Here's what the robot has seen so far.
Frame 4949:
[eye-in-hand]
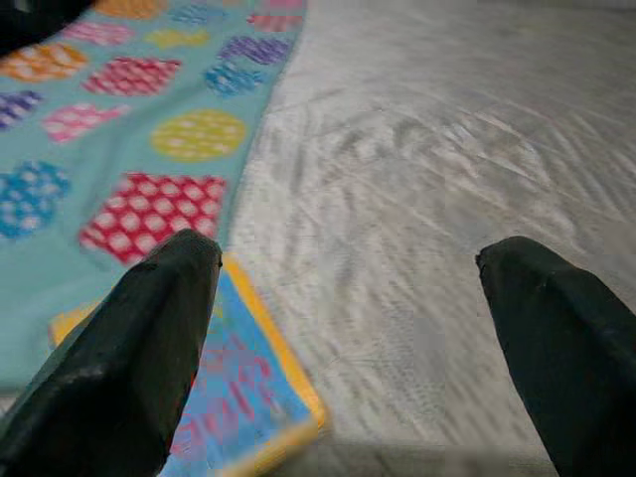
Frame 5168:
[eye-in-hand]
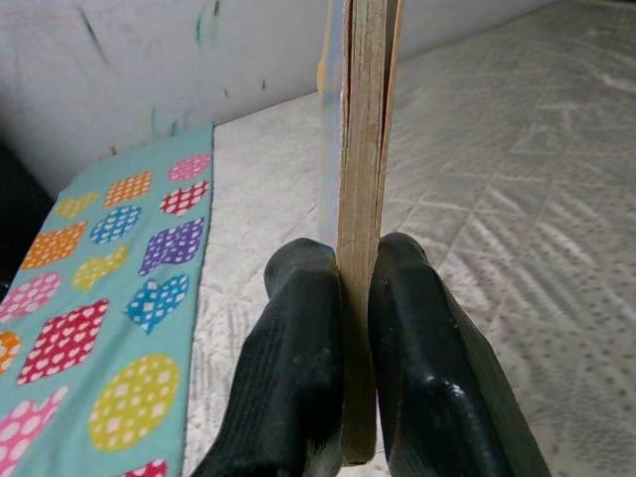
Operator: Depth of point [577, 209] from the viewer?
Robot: 62.1 centimetres
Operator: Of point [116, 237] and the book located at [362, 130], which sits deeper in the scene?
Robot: point [116, 237]
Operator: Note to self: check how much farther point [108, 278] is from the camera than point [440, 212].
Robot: 12.6 centimetres
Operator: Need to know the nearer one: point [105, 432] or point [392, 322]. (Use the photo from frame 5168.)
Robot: point [392, 322]
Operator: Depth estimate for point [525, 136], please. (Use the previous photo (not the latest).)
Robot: 67.2 centimetres
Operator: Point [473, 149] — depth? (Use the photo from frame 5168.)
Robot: 82.3 centimetres
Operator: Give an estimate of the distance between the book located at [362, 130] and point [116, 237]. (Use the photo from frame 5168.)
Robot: 100.0 centimetres
